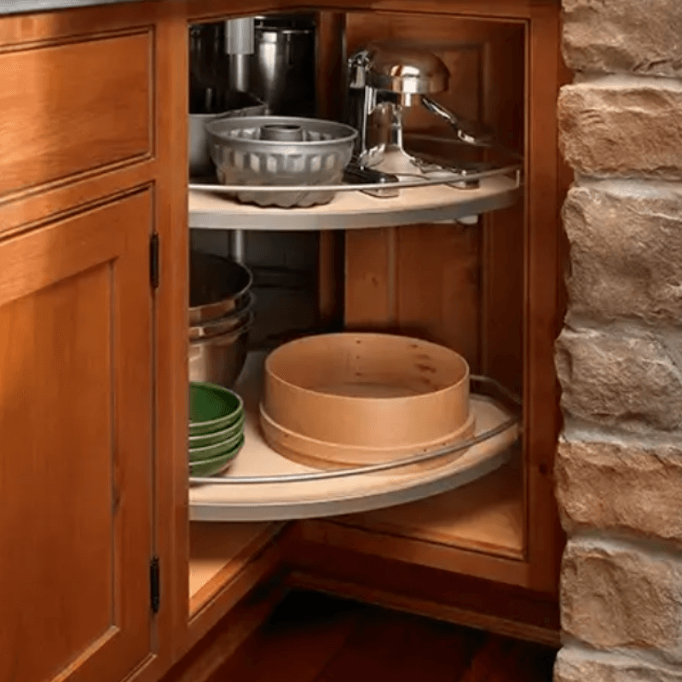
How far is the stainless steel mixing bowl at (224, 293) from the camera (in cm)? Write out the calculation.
Edges: (193, 250), (193, 326)
Actual size ≈ 10.3 cm
Size in the image = 326 − 250 = 76 px
Focal length ≈ 1900 px
Depth = focal length × actual size / size in the image = 1900 × 10.3 / 76 = 257.5 cm
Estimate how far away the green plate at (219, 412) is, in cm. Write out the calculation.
Edges: (189, 409), (243, 409)
Actual size ≈ 7.0 cm
Size in the image = 243 − 189 = 54 px
Depth = focal length × actual size / size in the image = 1900 × 7.0 / 54 = 246.3 cm
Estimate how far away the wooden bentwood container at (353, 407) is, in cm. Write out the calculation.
Edges: (259, 406), (469, 393)
Actual size ≈ 26.9 cm
Size in the image = √((469 − 259)² + (406 − 393)²) = 210 px
Depth = focal length × actual size / size in the image = 1900 × 26.9 / 210 = 243.4 cm
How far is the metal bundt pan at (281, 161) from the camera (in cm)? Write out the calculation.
Edges: (209, 150), (352, 157)
Actual size ≈ 17.2 cm
Size in the image = √((352 − 209)² + (157 − 150)²) = 143 px
Depth = focal length × actual size / size in the image = 1900 × 17.2 / 143 = 228.5 cm
